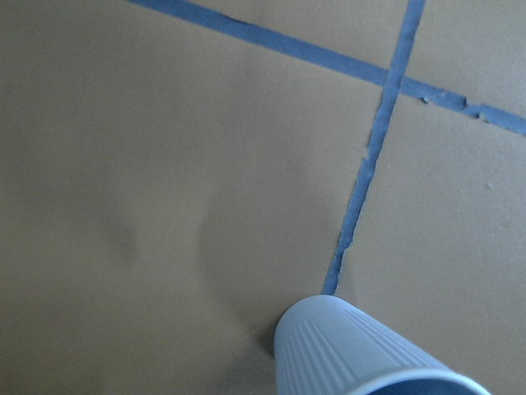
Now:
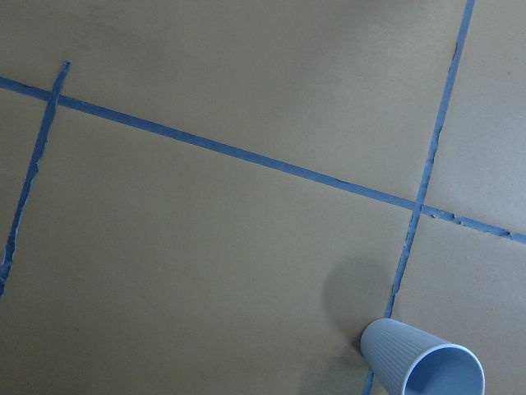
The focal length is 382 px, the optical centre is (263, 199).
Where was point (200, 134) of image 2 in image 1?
out of view
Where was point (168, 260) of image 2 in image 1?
out of view
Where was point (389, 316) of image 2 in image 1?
[332, 290]
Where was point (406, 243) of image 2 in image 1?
[367, 152]
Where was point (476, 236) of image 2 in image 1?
[508, 143]
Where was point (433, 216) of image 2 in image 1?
[424, 101]
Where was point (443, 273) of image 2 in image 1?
[440, 213]
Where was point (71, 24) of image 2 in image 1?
out of view
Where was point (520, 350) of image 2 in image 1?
out of view
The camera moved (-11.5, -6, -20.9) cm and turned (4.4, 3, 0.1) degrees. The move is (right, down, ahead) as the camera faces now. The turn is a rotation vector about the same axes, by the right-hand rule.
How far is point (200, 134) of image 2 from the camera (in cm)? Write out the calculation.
Match in image 1: out of view, so can't triangulate
Depth by eye ~ 39.4 cm
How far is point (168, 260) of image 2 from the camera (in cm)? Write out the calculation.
Match in image 1: out of view, so can't triangulate
Depth by eye ~ 39.2 cm
